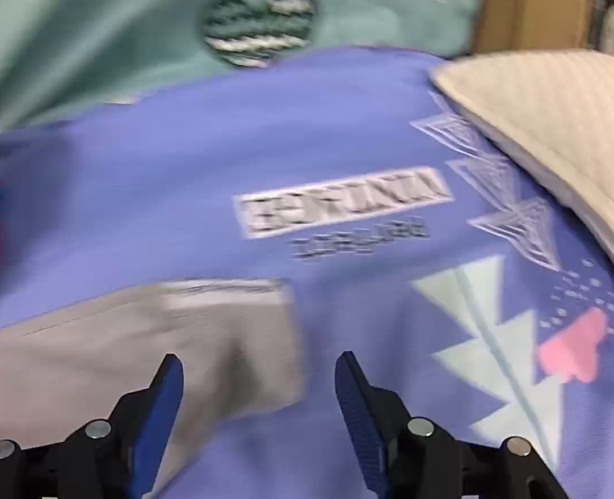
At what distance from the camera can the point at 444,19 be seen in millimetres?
423

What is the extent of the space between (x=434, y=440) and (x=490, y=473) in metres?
0.019

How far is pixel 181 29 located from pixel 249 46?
89 mm

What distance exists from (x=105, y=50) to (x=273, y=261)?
1.029 feet

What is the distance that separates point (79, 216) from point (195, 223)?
10.0cm

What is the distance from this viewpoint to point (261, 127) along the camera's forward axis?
299 millimetres

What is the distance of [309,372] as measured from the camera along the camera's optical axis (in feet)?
0.620

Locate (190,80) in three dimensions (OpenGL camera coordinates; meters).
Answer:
(-0.115, 0.179, -0.321)

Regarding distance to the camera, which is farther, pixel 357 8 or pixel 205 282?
pixel 357 8

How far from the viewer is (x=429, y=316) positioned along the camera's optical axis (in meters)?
0.219

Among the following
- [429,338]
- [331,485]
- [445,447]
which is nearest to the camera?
[445,447]

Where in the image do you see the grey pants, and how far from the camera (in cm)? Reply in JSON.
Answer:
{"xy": [51, 374], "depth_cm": 15.1}

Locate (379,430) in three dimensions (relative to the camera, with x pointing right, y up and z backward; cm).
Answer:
(1.9, -4.3, -7.6)

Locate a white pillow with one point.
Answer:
(608,175)

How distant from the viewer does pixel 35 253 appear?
21.2 centimetres

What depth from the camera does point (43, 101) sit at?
0.963 ft

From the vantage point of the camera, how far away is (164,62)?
14.01 inches

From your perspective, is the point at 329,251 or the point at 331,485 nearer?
the point at 331,485

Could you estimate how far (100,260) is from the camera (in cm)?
21.6
